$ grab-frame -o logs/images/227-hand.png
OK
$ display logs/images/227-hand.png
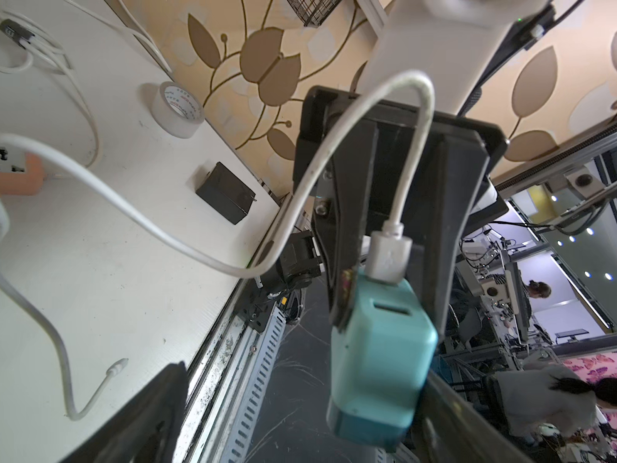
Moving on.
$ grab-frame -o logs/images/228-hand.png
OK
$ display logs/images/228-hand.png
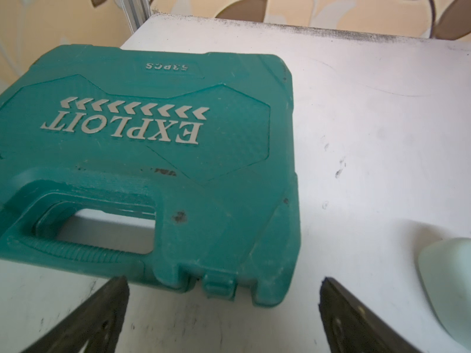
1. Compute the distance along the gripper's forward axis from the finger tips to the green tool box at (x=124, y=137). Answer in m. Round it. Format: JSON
{"estimate_m": 0.07}
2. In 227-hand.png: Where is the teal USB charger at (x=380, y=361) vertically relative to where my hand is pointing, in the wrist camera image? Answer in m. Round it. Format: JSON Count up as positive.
{"up_m": 0.02}
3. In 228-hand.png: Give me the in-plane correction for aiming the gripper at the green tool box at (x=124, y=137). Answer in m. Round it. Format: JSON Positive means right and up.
{"right_m": -0.07, "up_m": 0.05}
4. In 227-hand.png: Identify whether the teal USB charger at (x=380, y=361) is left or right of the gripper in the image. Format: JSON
{"estimate": "right"}
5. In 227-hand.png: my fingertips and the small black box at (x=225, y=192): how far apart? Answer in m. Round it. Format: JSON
{"estimate_m": 0.45}
